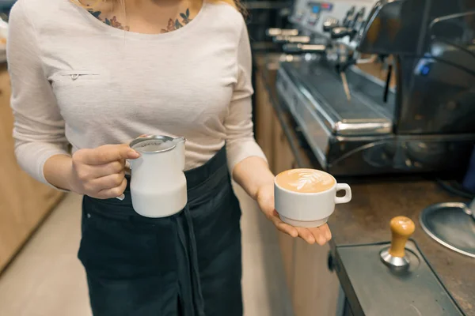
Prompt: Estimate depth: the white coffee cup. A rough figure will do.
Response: approx. 812 mm

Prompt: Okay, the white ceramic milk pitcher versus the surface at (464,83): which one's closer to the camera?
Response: the white ceramic milk pitcher

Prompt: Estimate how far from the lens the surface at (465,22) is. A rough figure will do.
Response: approx. 1029 mm

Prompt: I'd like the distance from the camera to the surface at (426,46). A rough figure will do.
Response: approx. 1054 mm

